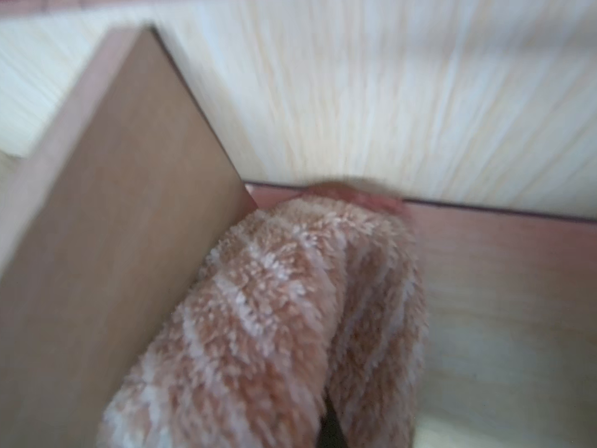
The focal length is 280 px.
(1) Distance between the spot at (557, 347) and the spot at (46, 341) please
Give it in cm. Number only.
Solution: 17.4
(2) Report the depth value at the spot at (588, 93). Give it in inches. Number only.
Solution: 2.7
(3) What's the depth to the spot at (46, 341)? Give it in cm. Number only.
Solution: 6.5
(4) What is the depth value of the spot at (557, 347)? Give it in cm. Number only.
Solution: 11.9
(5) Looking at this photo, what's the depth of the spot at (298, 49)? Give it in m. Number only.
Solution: 0.073
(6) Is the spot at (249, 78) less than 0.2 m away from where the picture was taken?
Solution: yes
